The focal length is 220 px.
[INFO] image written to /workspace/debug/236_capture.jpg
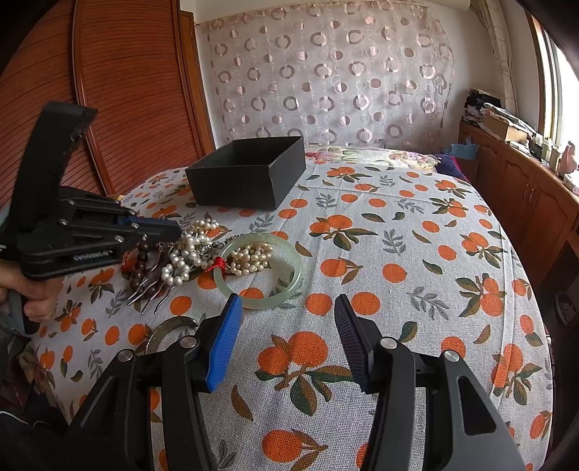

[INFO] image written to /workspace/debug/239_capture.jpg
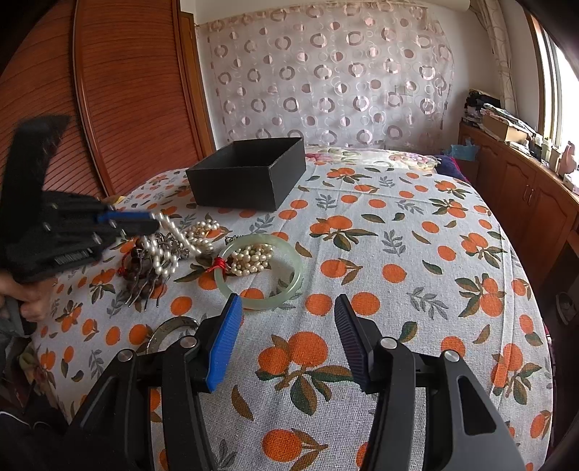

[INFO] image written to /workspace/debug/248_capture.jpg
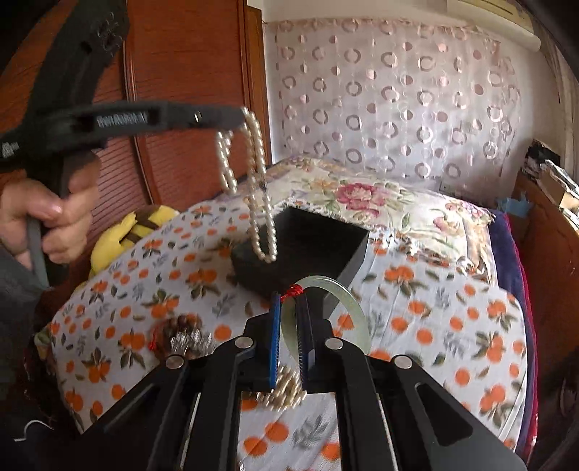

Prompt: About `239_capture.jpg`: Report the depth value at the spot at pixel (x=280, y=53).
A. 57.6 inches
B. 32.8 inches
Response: A.

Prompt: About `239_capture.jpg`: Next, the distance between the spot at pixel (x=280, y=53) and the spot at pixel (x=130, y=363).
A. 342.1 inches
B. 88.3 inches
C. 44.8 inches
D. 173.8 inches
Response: B.

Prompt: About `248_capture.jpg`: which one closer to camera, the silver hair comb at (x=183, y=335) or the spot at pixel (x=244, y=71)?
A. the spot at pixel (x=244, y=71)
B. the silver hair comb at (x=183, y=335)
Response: B.

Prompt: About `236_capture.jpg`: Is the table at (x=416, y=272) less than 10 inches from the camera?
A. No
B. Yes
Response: B.

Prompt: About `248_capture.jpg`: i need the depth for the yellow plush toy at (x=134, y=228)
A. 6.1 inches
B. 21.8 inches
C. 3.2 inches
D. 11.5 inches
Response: B.

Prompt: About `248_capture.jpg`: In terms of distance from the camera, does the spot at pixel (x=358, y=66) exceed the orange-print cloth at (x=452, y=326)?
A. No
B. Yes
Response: B.

